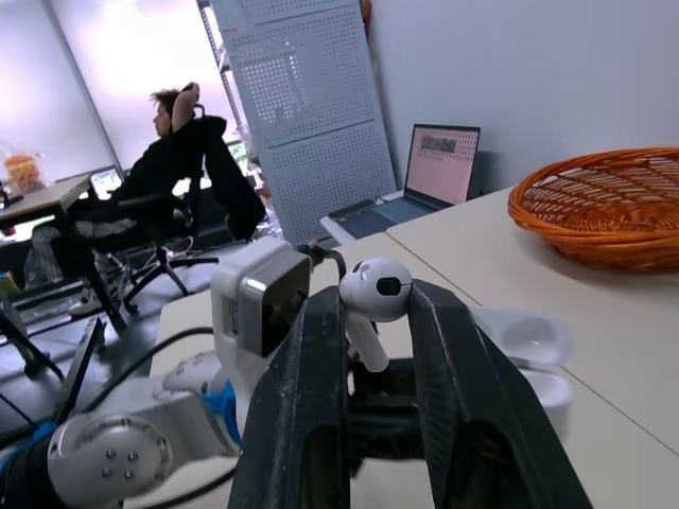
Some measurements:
How much further from the camera does the spot at pixel 229,41 appear to be than the spot at pixel 592,234?
A. 93.4 centimeters B. 707.0 centimeters C. 360.1 centimeters D. 183.4 centimeters
A
How much further from the camera does the spot at pixel 230,425 appear to be than the spot at pixel 381,357?
A. 11.2 centimeters B. 18.3 centimeters
A
How much further from the camera does the spot at pixel 432,250 appear to be than the spot at pixel 202,399?
A. 84.8 centimeters B. 18.8 centimeters C. 39.9 centimeters
C
Determine the distance from the spot at pixel 202,399 to the spot at pixel 187,424.
1.9 centimeters
Tell me how far into the scene the spot at pixel 187,424 sits, measured from the camera.
A. 24.8 centimeters B. 34.9 centimeters C. 49.1 centimeters D. 69.1 centimeters
A
how far the spot at pixel 381,357 from the spot at pixel 432,250
A. 27.0 centimeters B. 53.4 centimeters
B
What's the 3D distance the spot at pixel 592,234 to the spot at pixel 230,425?
A. 26.0 centimeters B. 16.1 centimeters C. 41.8 centimeters
C
